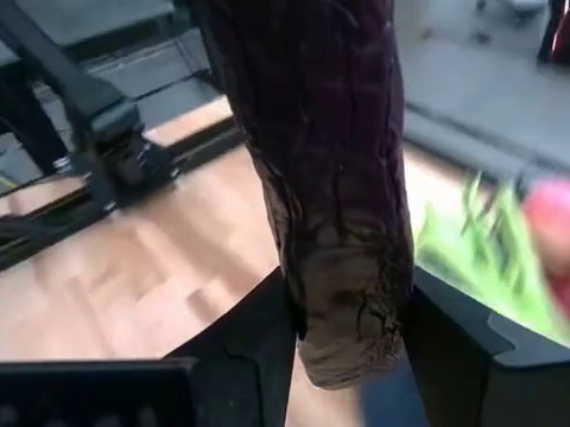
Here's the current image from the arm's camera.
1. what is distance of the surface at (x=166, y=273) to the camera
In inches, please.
19.7 in
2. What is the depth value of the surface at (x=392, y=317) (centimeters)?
8.8 cm
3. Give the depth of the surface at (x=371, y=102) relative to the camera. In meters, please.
0.066 m
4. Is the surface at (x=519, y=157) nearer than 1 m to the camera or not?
no
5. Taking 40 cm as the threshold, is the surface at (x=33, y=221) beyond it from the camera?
yes
